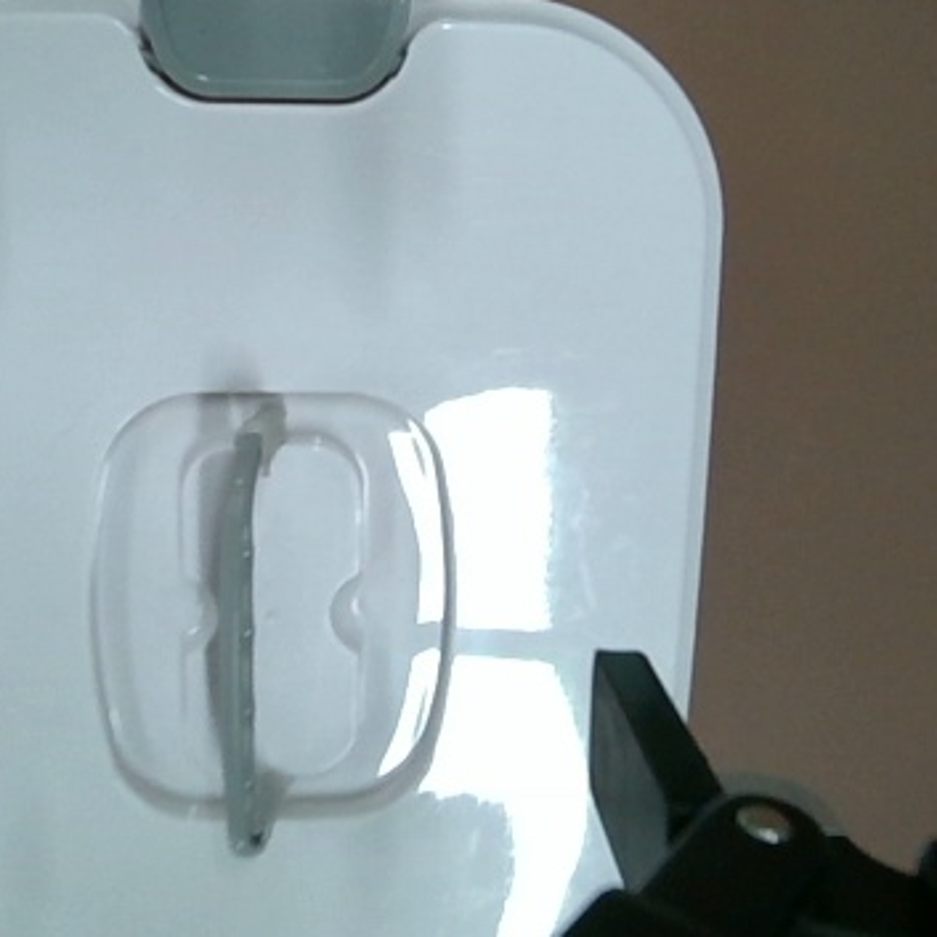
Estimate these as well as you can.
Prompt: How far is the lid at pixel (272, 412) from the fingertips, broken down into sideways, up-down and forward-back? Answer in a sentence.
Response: The displacement from the fingertips to the lid at pixel (272, 412) in the end-effector frame is 1.1 centimetres left, 2.9 centimetres up and 10.4 centimetres forward.

